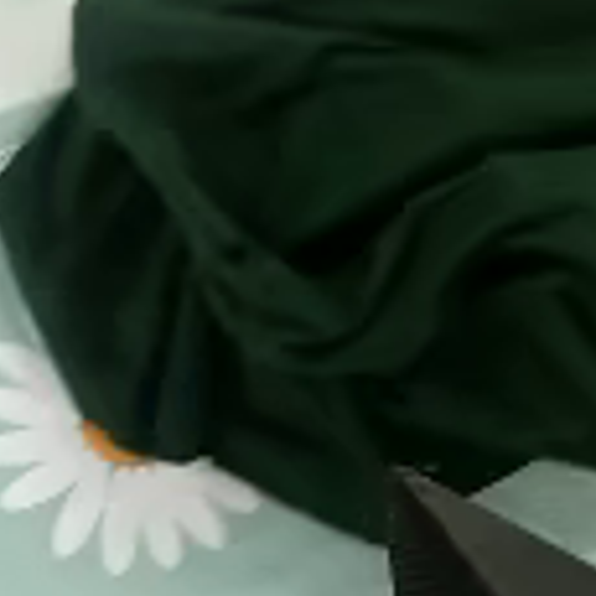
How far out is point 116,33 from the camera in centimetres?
47.7

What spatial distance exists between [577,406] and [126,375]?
174 millimetres

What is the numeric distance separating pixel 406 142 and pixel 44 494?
0.200 m

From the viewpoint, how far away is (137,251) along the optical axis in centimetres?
48.2

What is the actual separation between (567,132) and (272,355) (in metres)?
0.151

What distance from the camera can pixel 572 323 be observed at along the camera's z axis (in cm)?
49.2

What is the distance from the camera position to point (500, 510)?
51.3 cm

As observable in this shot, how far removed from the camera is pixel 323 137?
0.500m

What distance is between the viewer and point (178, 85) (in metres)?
0.484

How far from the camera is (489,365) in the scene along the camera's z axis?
49.8cm

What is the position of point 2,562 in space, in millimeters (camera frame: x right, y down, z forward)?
(-115, 103, 476)

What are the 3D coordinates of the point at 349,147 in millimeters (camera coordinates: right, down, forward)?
(20, -60, 501)

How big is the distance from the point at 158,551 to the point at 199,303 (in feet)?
0.328

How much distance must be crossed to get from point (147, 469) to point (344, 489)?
0.255 ft

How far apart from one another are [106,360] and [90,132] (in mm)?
89

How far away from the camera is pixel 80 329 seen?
47.4 cm

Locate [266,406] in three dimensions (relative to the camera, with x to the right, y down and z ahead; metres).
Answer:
(-0.012, 0.042, 0.487)

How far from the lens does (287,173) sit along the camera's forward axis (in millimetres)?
497
